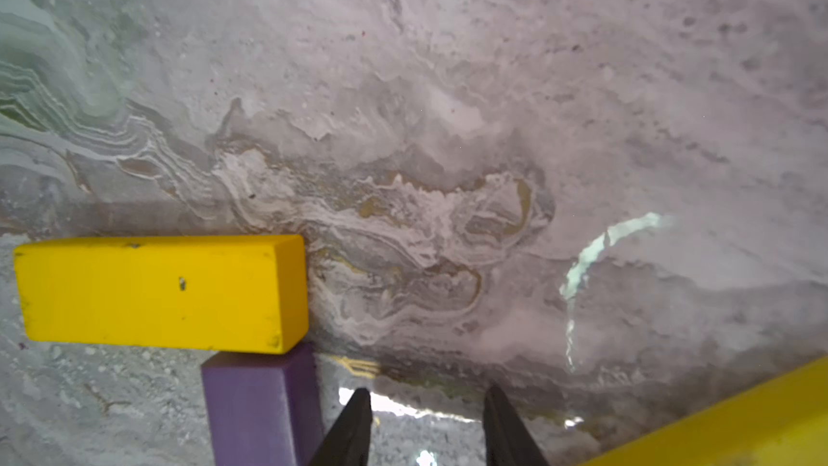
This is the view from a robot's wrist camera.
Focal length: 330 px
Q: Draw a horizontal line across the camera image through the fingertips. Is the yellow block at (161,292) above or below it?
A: Above
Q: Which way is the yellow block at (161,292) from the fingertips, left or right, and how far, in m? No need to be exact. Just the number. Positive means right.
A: -0.08
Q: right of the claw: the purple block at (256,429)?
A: Nope
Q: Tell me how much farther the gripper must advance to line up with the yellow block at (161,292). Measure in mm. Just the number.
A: 13
